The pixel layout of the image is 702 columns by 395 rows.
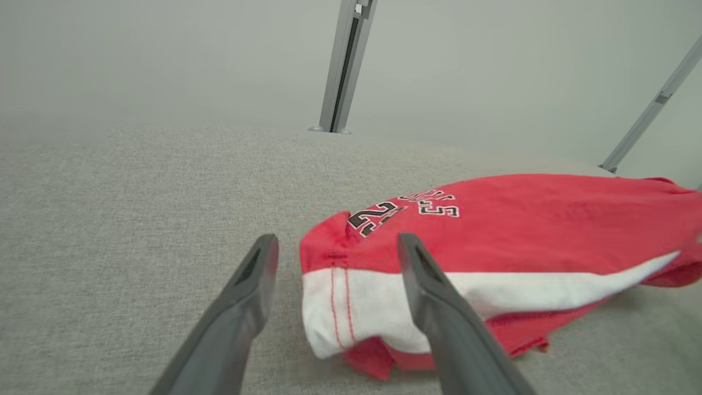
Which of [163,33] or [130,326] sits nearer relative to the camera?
[130,326]

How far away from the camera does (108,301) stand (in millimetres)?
139

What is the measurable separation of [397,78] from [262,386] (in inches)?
27.77

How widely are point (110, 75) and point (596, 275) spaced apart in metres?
0.755

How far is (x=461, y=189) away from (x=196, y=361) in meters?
0.186

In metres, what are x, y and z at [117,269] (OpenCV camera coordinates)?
(-0.124, 0.038, 0.155)

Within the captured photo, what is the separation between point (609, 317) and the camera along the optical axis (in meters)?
0.211

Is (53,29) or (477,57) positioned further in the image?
(477,57)

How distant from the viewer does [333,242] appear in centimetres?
15.2

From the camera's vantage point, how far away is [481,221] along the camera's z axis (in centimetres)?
17.6

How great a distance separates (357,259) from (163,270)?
0.108m

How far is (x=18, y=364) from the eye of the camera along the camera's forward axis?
0.357ft

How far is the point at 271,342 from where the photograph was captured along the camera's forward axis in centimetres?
14.2

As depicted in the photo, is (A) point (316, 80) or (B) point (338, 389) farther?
(A) point (316, 80)

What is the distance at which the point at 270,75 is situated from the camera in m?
0.643

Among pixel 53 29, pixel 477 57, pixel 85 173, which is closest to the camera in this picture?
pixel 85 173

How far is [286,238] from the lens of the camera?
0.201m

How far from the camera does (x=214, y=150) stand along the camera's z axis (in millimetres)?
285

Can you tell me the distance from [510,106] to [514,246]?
2.651 ft

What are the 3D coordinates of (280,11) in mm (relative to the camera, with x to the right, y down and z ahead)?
(-131, -345, 582)

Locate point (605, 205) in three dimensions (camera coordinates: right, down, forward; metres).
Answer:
(0.168, 0.005, 0.197)

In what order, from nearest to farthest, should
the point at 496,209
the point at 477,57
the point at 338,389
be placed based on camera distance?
the point at 338,389 → the point at 496,209 → the point at 477,57

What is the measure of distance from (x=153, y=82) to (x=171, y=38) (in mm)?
92
